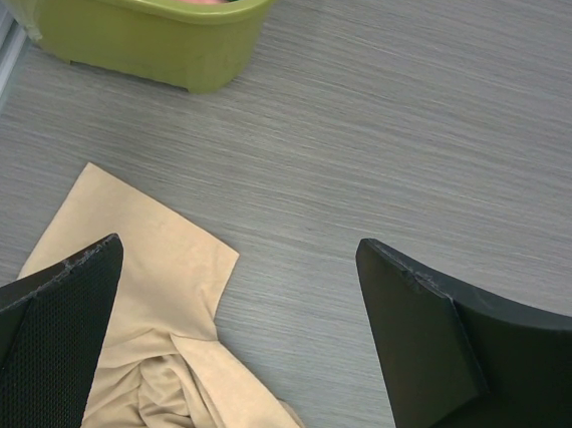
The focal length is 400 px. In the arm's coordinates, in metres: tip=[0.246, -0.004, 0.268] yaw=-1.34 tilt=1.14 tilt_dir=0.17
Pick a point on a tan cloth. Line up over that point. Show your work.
Tan cloth: at (167, 380)
Where the gripper would land: (211, 280)
Error right in the picture ≈ -0.037 m
Error up in the picture ≈ -0.089 m
Picture right, in the arm's axes = (cos(yaw), sin(yaw)) = (cos(-1.34), sin(-1.34)) = (0.229, -0.973)
Picture up, in the arm's axes = (-sin(yaw), cos(yaw)) = (0.973, 0.229)
Move = error right × picture right + error up × picture up = -0.037 × (0.229, -0.973) + (-0.089) × (0.973, 0.229) = (-0.095, 0.016) m
New position = tip + move = (0.246, -0.004) + (-0.095, 0.016) = (0.151, 0.012) m
Distance to move = √((-0.095)² + 0.016²) = 0.096 m
Lined up already (within 0.02 m)? 0.096 ≥ 0.02, so no
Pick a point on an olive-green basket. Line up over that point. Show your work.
Olive-green basket: at (86, 20)
Where the gripper would land: (211, 280)
Error right in the picture ≈ -0.110 m
Error up in the picture ≈ 0.196 m
Picture right, in the arm's axes = (cos(yaw), sin(yaw)) = (cos(-1.34), sin(-1.34)) = (0.229, -0.973)
Picture up, in the arm's axes = (-sin(yaw), cos(yaw)) = (0.973, 0.229)
Move = error right × picture right + error up × picture up = -0.110 × (0.229, -0.973) + 0.196 × (0.973, 0.229) = (0.166, 0.152) m
New position = tip + move = (0.246, -0.004) + (0.166, 0.152) = (0.412, 0.148) m
Distance to move = √(0.166² + 0.152²) = 0.225 m
Lined up already (within 0.02 m)? 0.225 ≥ 0.02, so no
